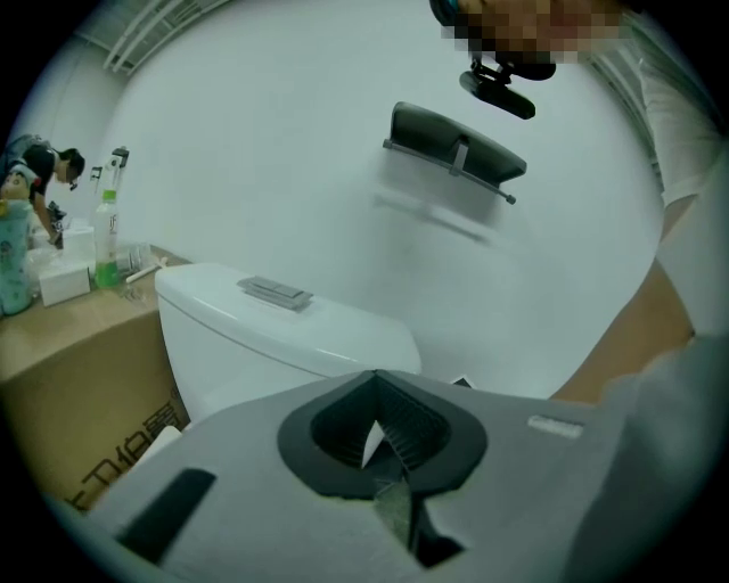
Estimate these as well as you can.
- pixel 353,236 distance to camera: 36.9 cm
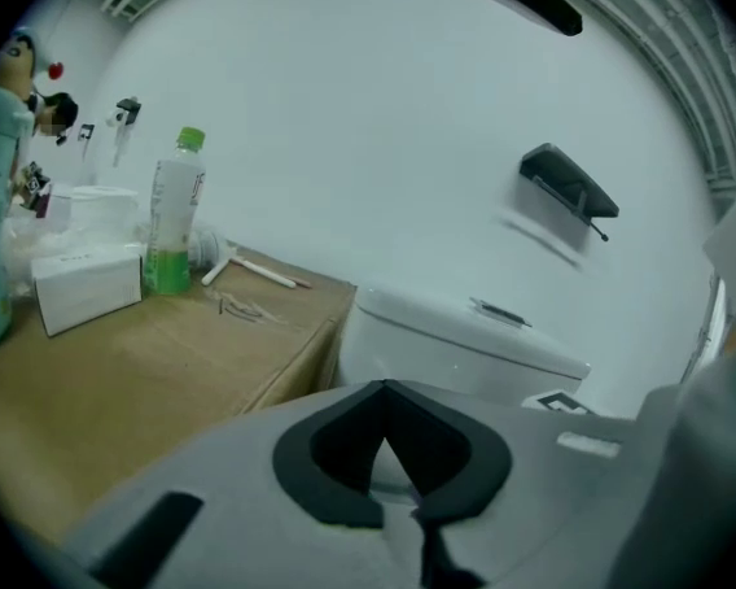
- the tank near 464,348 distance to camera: 18.4 cm
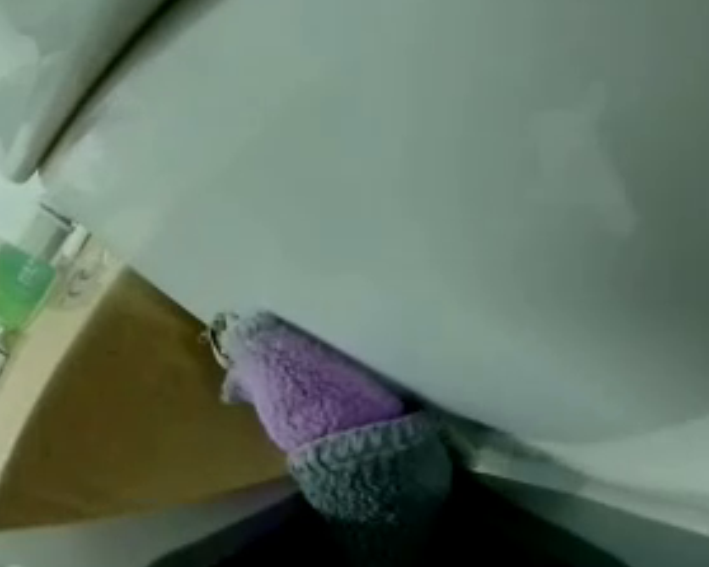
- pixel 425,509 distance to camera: 7.8 cm
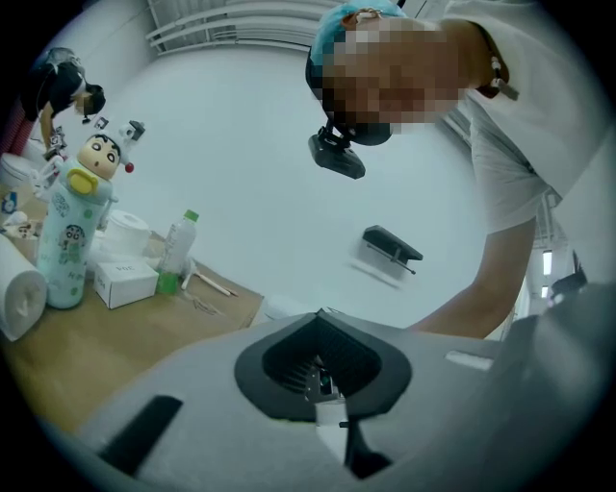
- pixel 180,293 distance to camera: 26.6 cm
